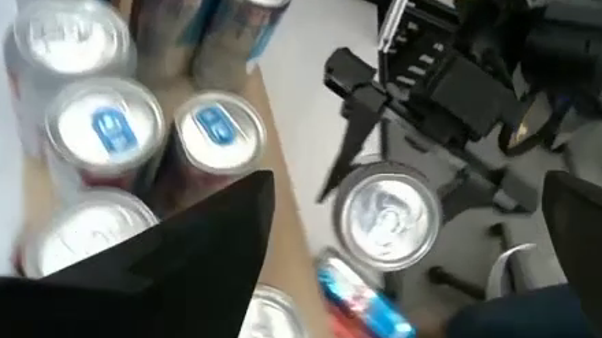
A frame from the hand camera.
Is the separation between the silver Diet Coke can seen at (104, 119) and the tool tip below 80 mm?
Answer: no
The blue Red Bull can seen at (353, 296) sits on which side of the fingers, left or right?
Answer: left
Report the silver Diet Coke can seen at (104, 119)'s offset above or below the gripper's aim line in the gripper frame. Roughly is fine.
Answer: down 24 mm
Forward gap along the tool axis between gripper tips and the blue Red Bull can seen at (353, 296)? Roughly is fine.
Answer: 290 mm
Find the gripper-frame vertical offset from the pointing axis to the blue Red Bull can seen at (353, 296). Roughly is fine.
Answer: down 301 mm
